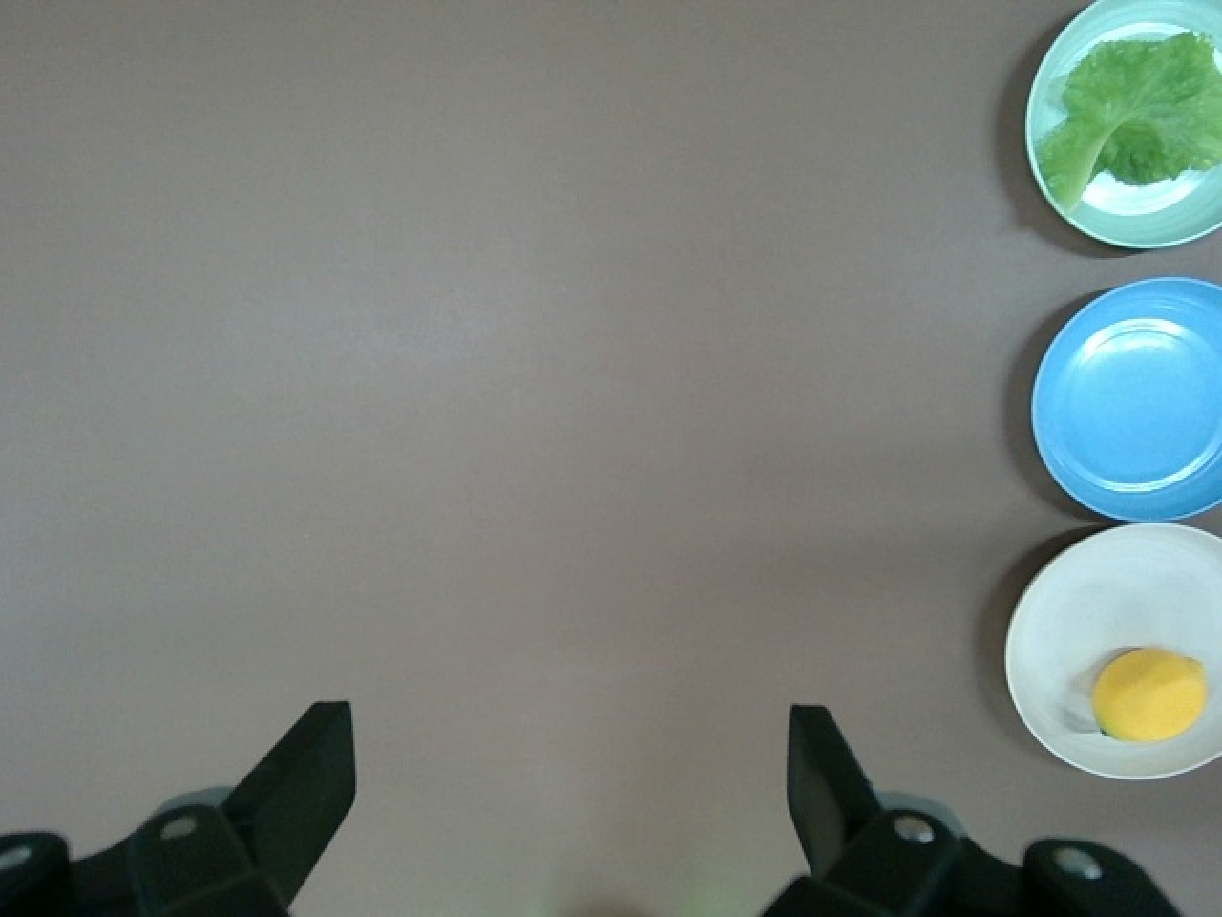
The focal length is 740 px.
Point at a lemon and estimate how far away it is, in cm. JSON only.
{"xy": [1148, 692], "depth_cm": 60.6}
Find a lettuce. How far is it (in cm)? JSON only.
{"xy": [1137, 119], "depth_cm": 57.7}
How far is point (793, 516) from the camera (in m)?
0.646
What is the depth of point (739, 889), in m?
0.691
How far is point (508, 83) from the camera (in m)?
0.613
